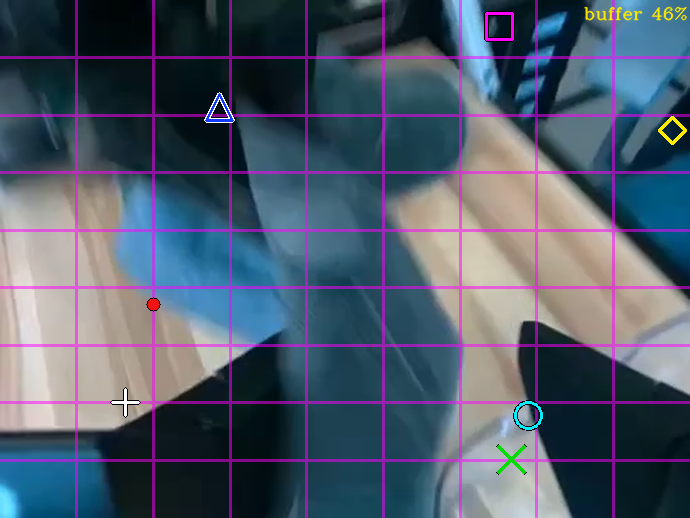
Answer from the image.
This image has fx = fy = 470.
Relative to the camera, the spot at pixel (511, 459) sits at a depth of 0.26 metres.
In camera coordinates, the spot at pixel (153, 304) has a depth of 0.34 metres.
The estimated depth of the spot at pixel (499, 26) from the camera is 0.52 metres.
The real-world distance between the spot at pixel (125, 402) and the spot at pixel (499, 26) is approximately 0.53 metres.
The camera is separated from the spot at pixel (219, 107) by 0.13 metres.
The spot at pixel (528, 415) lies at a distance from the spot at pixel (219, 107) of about 0.25 metres.
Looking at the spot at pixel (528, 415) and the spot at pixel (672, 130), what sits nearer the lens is the spot at pixel (528, 415).
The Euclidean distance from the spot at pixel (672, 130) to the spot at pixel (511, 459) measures 0.82 metres.
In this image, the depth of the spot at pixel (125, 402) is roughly 0.30 metres.
